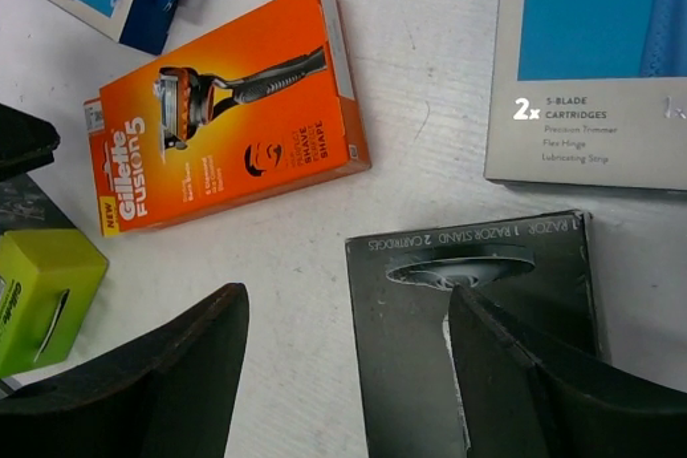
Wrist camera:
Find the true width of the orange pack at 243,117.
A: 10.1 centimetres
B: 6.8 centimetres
A: 10.1 centimetres
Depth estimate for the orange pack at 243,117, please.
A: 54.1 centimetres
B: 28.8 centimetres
B: 28.8 centimetres
